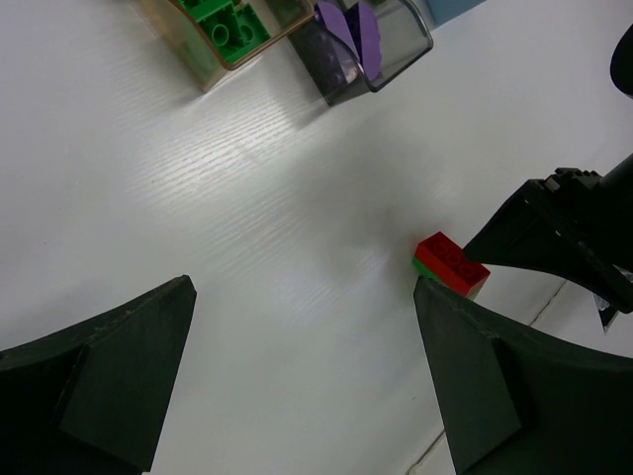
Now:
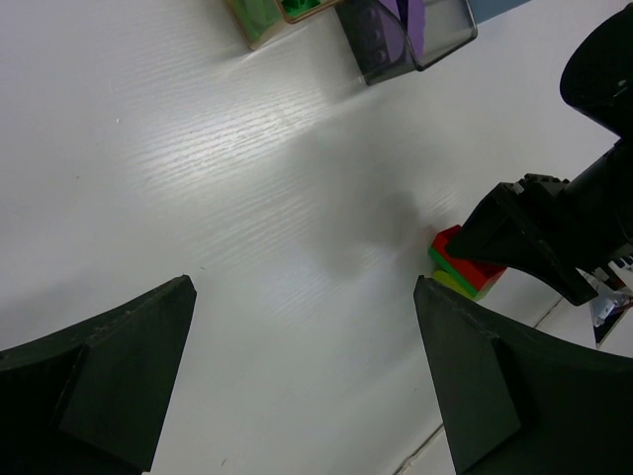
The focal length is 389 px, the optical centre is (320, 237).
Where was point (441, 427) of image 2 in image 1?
[444, 430]
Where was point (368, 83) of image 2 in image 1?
[330, 104]
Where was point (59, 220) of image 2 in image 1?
[33, 286]
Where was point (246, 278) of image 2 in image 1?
[226, 314]
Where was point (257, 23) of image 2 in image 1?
[204, 67]
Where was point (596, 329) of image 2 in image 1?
[602, 312]
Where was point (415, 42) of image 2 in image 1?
[371, 59]
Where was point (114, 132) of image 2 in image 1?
[76, 193]
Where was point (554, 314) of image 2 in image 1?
[556, 303]
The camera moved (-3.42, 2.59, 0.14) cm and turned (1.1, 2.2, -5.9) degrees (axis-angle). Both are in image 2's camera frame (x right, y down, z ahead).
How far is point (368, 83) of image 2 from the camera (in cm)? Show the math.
In image 1: (330, 104)
Lens distortion: small
Without the rotation = (330, 104) rotated by (-1.1, -2.2, 5.9) degrees = (328, 113)
Parallax in x = 328 - 368 = -40 px
Pixels from centre = 328 - 320 = 8 px
Depth = (focal length · move right - pixels from centre · move ahead) / parallax = (389 · (-3.42) - 8 · 0.14) / (-40) = (-1330.38 - 1.12) / (-40) = -1331.5 / (-40) = 33.3 cm
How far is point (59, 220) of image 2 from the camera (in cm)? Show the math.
In image 1: (33, 286)
Lens distortion: small
Without the rotation = (33, 286) rotated by (-1.1, -2.2, 5.9) degrees = (5, 264)
Parallax in x = 5 - 59 = -54 px
Pixels from centre = 5 - 320 = -315 px
Depth = (focal length · move right - pixels from centre · move ahead) / parallax = (389 · (-3.42) - (-315) · 0.14) / (-54) = (-1330.38 - (-44.1)) / (-54) = -1286.28 / (-54) = 23.8 cm
